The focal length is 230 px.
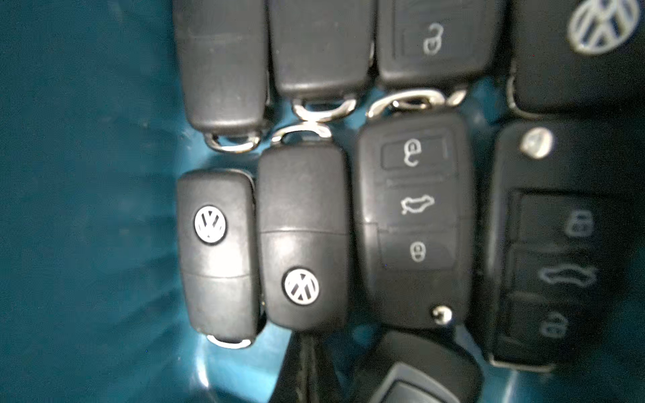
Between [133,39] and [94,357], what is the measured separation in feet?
0.308

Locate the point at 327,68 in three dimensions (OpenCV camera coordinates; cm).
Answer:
(0.5, -3.7, 6.7)

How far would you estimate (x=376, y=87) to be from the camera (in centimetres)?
7.1

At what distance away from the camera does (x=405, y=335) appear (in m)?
0.072

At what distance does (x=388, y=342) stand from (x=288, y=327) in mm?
34

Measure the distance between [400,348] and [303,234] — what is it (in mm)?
46

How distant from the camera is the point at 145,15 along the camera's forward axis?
72 mm

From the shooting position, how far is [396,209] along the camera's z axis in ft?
0.214

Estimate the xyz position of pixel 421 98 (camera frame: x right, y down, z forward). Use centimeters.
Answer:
(3.2, -2.8, 6.5)

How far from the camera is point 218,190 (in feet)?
0.259

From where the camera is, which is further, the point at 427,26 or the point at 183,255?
the point at 183,255

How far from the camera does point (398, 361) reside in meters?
0.072

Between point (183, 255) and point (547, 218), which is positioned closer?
point (547, 218)

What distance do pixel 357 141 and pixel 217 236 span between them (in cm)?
5.6

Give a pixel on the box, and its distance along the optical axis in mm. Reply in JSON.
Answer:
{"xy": [86, 174], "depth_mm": 64}

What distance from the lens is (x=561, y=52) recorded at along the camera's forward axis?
54 mm

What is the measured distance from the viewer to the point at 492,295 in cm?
6.3
